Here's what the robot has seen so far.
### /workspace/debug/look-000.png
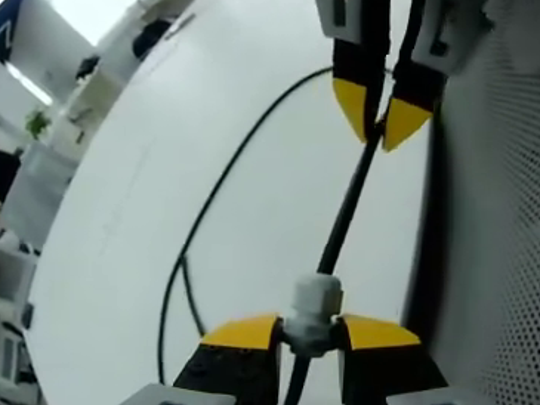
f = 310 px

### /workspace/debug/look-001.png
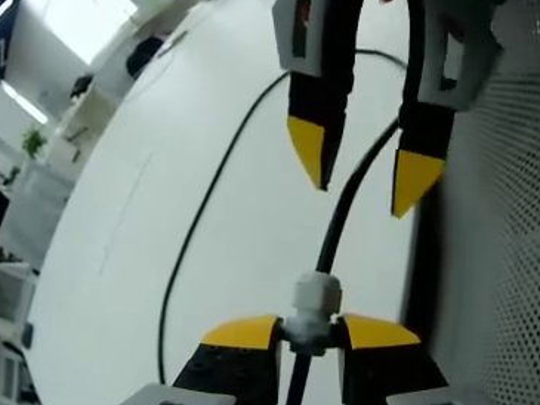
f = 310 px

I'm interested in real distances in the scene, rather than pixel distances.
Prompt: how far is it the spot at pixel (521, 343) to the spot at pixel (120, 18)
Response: roughly 372.6 centimetres

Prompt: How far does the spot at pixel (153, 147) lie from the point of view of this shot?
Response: That's 68.2 centimetres.

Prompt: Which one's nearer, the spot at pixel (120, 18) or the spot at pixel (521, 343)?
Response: Should be the spot at pixel (521, 343).

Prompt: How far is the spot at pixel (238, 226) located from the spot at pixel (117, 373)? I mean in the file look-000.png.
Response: Best guess: 31.4 centimetres.

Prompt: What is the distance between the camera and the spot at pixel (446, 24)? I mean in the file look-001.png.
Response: 7.8 centimetres or so.

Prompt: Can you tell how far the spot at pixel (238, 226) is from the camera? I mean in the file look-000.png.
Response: It's 37.0 centimetres away.

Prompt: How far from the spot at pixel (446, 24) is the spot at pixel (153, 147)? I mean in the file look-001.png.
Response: Roughly 69.0 centimetres.

